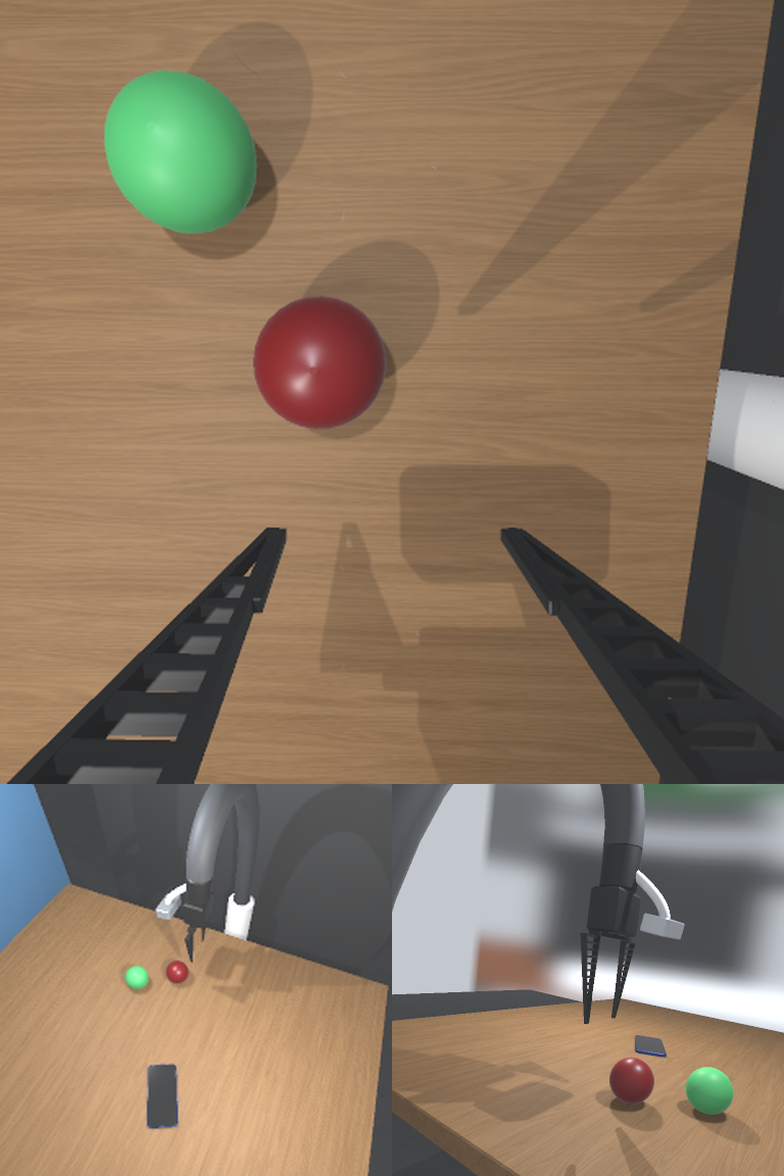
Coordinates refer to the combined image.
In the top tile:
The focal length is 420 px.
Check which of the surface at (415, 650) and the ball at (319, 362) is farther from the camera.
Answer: the surface at (415, 650)
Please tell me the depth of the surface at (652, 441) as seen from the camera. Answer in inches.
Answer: approx. 10.5 inches
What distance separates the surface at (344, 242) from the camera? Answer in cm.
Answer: approx. 23.4 centimetres
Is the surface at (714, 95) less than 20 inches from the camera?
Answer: yep
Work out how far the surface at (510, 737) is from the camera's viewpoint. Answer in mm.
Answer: approx. 296 millimetres
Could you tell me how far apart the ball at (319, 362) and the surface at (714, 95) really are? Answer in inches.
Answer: approx. 9.8 inches
